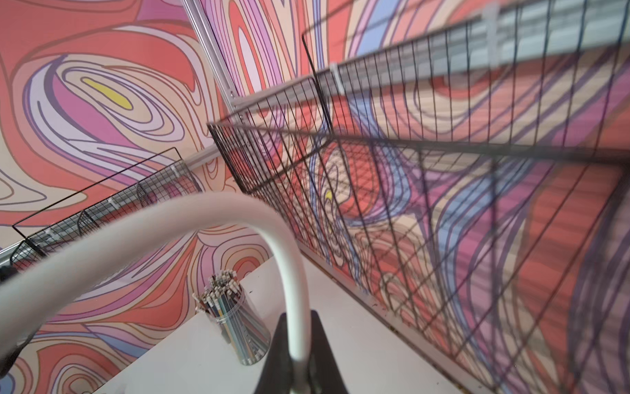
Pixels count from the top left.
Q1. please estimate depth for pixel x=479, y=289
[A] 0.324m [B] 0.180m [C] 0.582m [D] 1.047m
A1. A

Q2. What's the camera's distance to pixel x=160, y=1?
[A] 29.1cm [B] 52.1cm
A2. B

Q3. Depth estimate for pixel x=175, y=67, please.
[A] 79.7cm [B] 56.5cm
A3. B

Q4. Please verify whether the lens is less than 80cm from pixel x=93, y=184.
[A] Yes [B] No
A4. A

